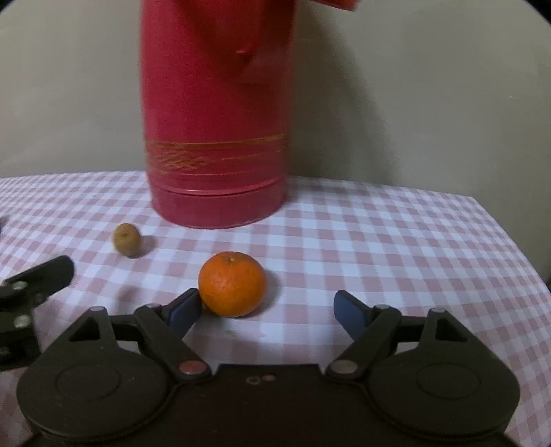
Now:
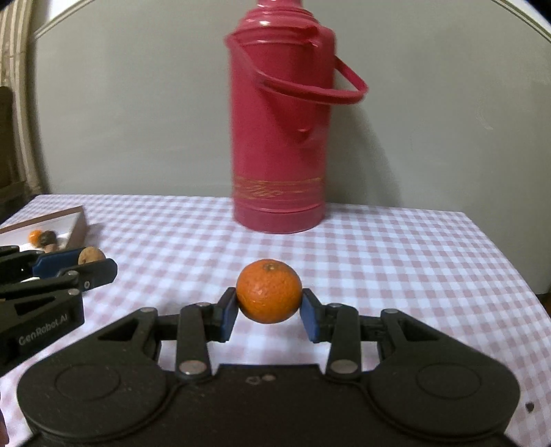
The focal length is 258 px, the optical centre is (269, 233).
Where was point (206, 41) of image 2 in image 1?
out of view
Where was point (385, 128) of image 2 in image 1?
[381, 76]
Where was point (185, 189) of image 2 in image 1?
[110, 164]
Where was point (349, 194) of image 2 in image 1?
[325, 165]
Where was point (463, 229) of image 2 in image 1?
[479, 221]
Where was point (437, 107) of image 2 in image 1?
[450, 58]
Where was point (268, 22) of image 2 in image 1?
out of view
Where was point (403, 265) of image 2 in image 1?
[414, 286]
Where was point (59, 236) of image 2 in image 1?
out of view
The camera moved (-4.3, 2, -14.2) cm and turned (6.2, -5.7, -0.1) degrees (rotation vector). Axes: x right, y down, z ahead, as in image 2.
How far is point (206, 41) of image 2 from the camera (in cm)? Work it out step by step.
Match in image 1: out of view, so can't triangulate
Estimated depth ≈ 37.4 cm
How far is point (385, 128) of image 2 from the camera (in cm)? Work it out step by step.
Match in image 1: (381, 76)
Lens distortion: too large to triangulate
Estimated depth ≈ 40.8 cm
